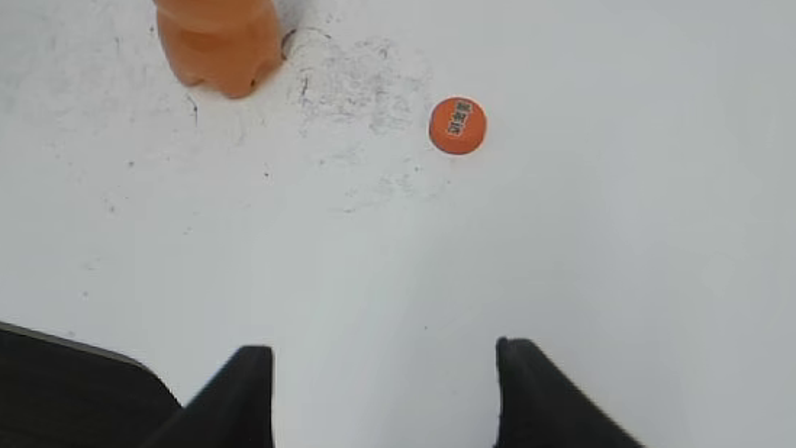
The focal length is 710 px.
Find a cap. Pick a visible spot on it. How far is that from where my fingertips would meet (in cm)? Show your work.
Where the fingertips would meet: pixel (386, 401), depth ~ 12.1 cm
Cap: pixel (458, 126), depth ~ 35.7 cm
Ahead = object depth - fingertip depth = 35.7 - 12.1 = 23.6 cm
Right of the fingertips ~ 3.4 cm
Down from the fingertips ~ -8.8 cm
Distance = sqrt(ahead**2 + right**2 + down**2) = sqrt(23.6**2 + 3.4**2 + (-8.8)**2) = 25.4 cm
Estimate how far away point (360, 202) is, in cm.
34.9
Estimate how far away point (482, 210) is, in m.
0.348
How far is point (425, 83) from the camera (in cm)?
38.2
